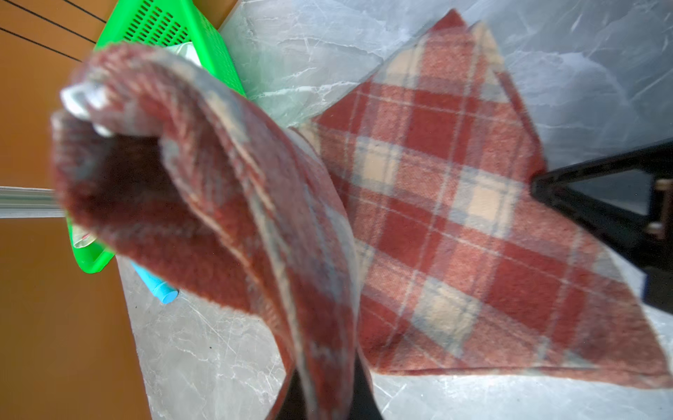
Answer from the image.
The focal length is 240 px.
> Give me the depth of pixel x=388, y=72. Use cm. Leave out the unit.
23
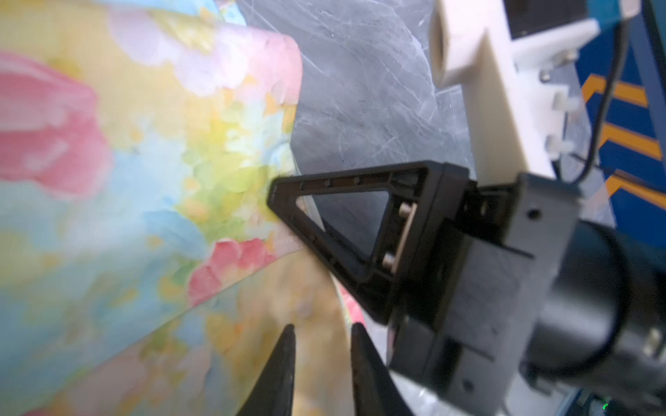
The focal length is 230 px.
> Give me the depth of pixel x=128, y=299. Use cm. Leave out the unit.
9
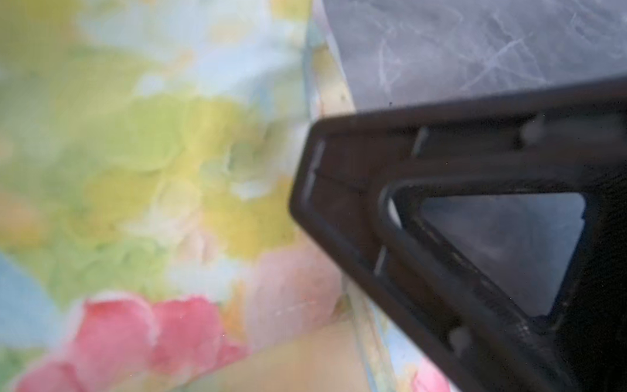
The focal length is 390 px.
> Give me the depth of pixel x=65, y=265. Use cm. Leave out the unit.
8
